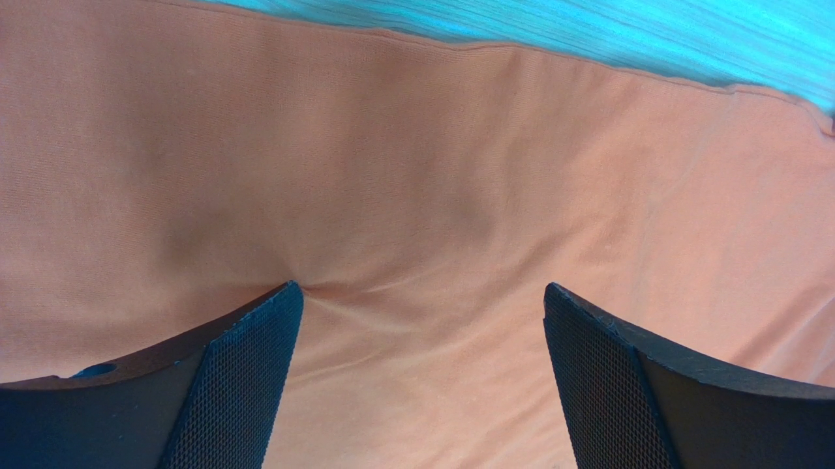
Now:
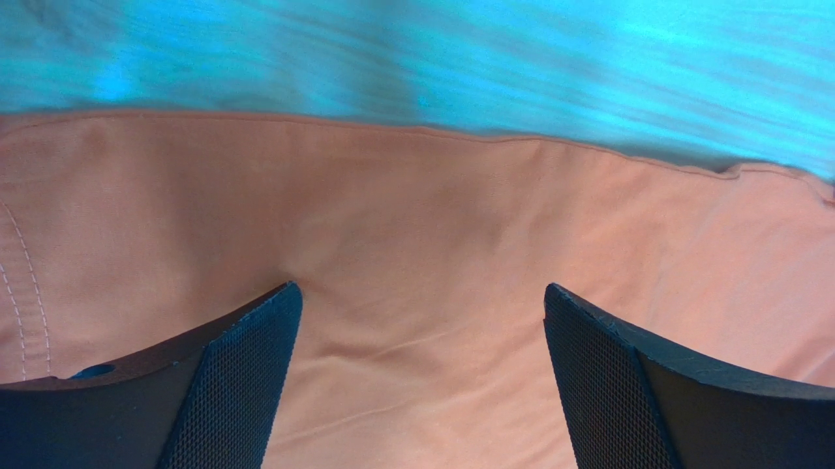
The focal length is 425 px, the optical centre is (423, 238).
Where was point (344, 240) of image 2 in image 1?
[296, 161]
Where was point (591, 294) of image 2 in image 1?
[578, 232]
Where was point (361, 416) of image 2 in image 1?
[332, 369]
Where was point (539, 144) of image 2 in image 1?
[513, 53]
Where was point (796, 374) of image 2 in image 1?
[791, 327]
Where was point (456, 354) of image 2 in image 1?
[433, 299]
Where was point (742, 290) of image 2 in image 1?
[737, 232]
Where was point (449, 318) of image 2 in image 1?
[422, 257]
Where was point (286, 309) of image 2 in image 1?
on the gripper
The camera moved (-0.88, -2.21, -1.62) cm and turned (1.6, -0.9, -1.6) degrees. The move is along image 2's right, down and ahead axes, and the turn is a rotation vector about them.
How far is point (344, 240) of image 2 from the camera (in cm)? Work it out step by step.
Match in image 1: (296, 161)
Lens distortion: small
With the camera's turn undone = (296, 161) rotated by (-1.6, 0.9, 1.6) degrees = (306, 170)
Shift in y = 170 − 240 = -70 px
Pixels from centre = 170 − 238 = -68 px
Depth = (focal length × move down − pixels from centre × move ahead) ÷ shift = (425 × (-2.21) − (-68) × (-1.62)) ÷ (-70) = (-939.25 − 110.16) ÷ (-70) = -1049.41 ÷ (-70) = 15.0 cm
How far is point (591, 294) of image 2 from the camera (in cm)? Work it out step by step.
Match in image 1: (578, 232)
Lens distortion: small
With the camera's turn undone = (578, 232) rotated by (-1.6, 0.9, 1.6) degrees = (586, 248)
Shift in y = 248 − 294 = -46 px
Pixels from centre = 248 − 238 = 10 px
Depth = (focal length × move down − pixels from centre × move ahead) ÷ shift = (425 × (-2.21) − 10 × (-1.62)) ÷ (-46) = (-939.25 − (-16.2)) ÷ (-46) = -923.05 ÷ (-46) = 20.1 cm
